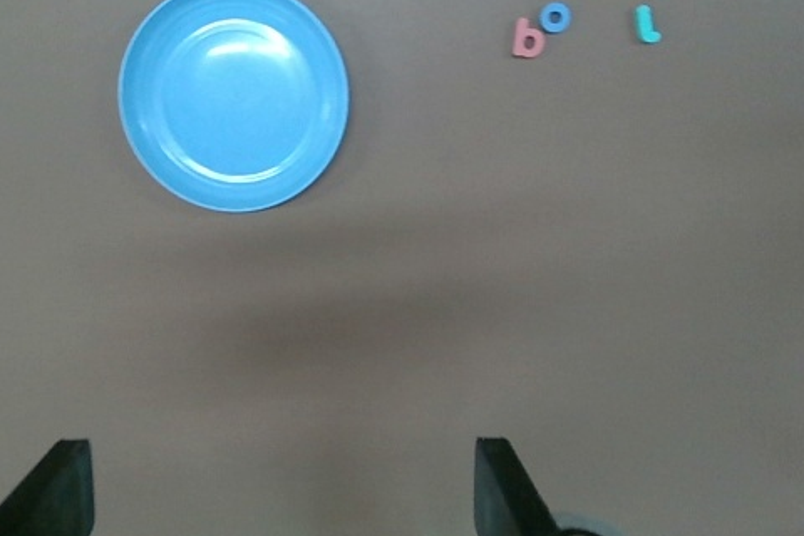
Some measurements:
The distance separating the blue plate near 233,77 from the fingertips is 45 cm.
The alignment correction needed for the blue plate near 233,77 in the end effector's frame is 7 cm to the left and 14 cm up.
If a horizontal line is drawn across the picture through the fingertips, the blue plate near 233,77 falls above it.
